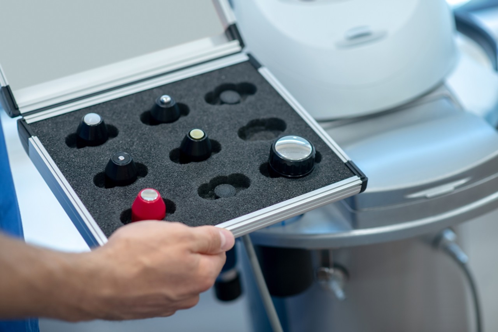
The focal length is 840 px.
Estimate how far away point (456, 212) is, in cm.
84.4
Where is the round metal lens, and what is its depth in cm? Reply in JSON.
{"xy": [293, 147], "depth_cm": 72.6}
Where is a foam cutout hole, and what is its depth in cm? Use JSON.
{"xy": [168, 212], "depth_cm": 70.4}
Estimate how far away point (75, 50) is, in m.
0.823
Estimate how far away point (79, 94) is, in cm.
80.8
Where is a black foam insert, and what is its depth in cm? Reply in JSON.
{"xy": [191, 179], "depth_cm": 72.7}
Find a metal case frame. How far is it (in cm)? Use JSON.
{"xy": [232, 224], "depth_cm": 67.8}
